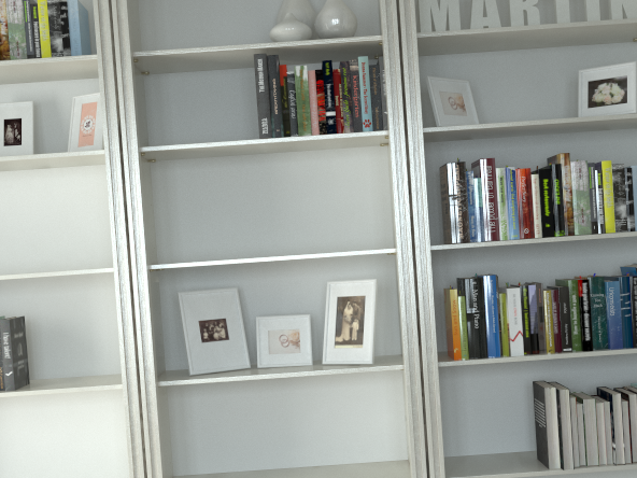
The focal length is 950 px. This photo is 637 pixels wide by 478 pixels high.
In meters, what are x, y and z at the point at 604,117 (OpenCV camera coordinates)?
(0.99, -0.42, 3.33)

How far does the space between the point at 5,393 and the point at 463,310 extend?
63.9 inches

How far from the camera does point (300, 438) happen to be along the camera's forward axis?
3634 mm

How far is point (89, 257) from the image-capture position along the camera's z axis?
364 centimetres

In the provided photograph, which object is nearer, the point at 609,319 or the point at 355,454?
the point at 609,319

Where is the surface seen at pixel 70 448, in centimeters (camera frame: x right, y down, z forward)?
(-95, 80, 363)

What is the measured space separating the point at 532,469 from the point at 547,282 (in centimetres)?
73

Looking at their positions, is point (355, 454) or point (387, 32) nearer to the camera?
point (387, 32)

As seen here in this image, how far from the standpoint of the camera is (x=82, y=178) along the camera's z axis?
3642mm

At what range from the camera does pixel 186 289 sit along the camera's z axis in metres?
3.64

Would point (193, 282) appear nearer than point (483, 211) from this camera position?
No

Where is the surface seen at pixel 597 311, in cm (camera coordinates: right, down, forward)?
(99, 26, 336)

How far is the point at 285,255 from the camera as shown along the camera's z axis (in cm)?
331

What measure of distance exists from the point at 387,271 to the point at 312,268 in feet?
0.95

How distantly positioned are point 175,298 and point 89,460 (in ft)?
2.31

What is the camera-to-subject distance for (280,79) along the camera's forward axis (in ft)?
10.9

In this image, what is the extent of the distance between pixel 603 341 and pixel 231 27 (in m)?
1.79

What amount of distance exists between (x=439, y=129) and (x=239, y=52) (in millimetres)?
748

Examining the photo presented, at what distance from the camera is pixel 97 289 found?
3636 millimetres

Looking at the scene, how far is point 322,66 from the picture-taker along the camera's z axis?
3365 millimetres

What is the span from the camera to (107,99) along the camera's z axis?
3276 millimetres
